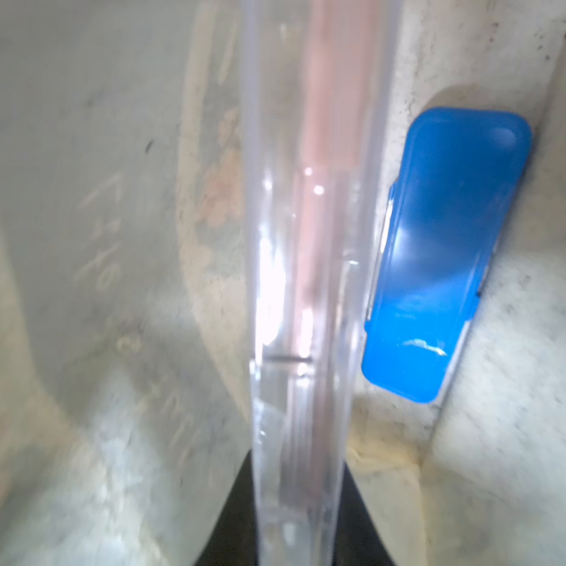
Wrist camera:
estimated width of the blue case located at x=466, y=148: 0.05m
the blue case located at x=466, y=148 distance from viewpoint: 0.14m
